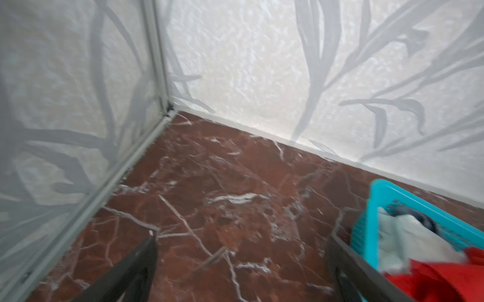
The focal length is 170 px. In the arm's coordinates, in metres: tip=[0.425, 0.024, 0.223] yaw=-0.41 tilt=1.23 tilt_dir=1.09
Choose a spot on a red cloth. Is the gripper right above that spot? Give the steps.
Red cloth: at (439, 282)
Going straight down, the gripper lands at: (210, 293)
Gap right in the picture ≈ 0.233 m
Gap up in the picture ≈ -0.002 m
Picture right, in the arm's axes = (cos(yaw), sin(yaw)) = (cos(-0.41), sin(-0.41)) = (0.917, -0.399)
Picture up, in the arm's axes = (-sin(yaw), cos(yaw)) = (0.399, 0.917)
Move = gap right × picture right + gap up × picture up = 0.233 × (0.917, -0.399) + (-0.002) × (0.399, 0.917) = (0.213, -0.095) m
New position = tip + move = (0.425, 0.024) + (0.213, -0.095) = (0.638, -0.071) m
Distance to move = √(0.213² + (-0.095)²) = 0.233 m
Lined up (within 0.02 m)? 0.233 ≥ 0.02, so no
